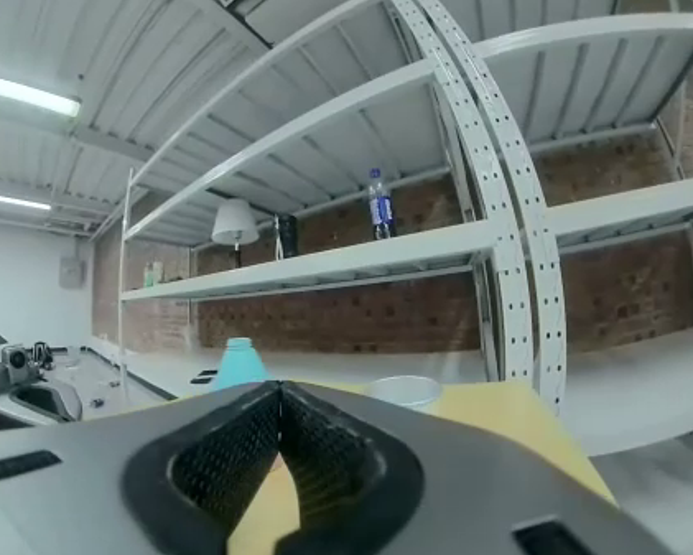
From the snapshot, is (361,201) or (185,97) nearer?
(361,201)

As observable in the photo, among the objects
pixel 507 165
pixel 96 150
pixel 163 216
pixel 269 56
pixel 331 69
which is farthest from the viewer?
pixel 96 150

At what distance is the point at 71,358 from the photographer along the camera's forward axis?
8.294ft

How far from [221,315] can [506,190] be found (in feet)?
5.88

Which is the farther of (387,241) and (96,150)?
(96,150)

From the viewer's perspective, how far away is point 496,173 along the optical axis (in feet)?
1.44

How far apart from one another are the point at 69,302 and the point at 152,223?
507.9 centimetres

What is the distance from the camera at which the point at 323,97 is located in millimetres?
1009

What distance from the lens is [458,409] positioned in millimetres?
354

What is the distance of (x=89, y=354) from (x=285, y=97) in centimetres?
572.1

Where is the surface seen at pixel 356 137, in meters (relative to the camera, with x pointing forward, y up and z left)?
(0.766, 0.460, -0.049)

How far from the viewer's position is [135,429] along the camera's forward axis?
0.05 m

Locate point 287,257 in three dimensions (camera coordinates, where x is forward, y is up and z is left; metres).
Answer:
(0.763, 0.061, 0.184)

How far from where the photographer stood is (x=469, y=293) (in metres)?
1.03

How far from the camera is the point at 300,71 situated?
825 mm

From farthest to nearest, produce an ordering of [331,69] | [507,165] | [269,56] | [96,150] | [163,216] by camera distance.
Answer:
[96,150]
[163,216]
[331,69]
[269,56]
[507,165]

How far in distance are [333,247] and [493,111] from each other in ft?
3.16

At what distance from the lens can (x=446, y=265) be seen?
99.7 centimetres

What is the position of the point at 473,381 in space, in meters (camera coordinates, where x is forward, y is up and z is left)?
(0.688, -0.293, -0.369)

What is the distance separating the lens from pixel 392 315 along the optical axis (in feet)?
3.82

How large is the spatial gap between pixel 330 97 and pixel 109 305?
14.574 feet

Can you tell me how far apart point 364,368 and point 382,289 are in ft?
1.25

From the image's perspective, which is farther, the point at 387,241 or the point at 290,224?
the point at 290,224
